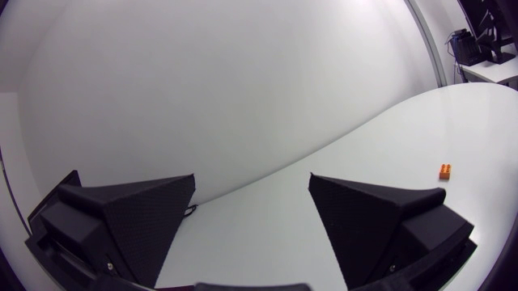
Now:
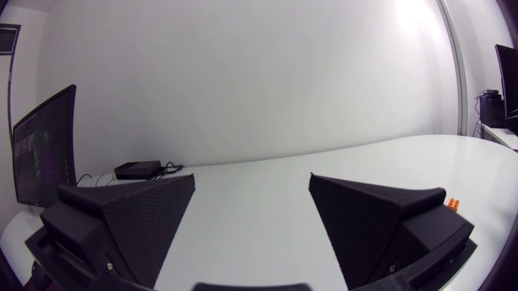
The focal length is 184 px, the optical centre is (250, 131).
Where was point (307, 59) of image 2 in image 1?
[279, 69]
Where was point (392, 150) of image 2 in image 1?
[382, 126]
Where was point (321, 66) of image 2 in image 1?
[293, 72]
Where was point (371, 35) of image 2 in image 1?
[331, 23]
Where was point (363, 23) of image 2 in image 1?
[320, 14]
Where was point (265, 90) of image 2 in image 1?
[249, 112]
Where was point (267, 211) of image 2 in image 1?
[287, 224]
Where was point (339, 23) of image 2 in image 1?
[297, 23]
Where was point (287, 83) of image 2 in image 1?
[267, 99]
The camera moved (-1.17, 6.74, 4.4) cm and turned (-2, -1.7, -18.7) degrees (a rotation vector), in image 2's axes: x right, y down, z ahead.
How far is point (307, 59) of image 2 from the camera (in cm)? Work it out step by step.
Match in image 1: (279, 69)
Lens distortion: too large to triangulate
Depth ≈ 71.4 cm
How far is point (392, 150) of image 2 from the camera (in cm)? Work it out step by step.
Match in image 1: (382, 126)
Lens distortion: too large to triangulate
Depth ≈ 60.3 cm
